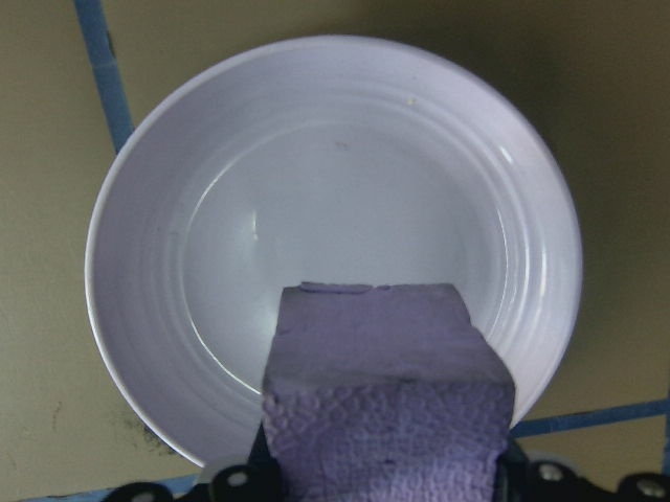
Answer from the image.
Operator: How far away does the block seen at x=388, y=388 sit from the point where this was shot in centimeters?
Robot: 11.1 centimetres.
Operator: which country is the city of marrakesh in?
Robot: marrakesh is in morocco.
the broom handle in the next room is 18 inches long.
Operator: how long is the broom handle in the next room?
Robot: it's 18 inches long.
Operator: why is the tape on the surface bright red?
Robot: the tape is actually blue, not red.
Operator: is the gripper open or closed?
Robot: open, jaws spread apart
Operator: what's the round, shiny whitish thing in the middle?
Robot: it's a shallow dish, like a bowl or a deep plate.
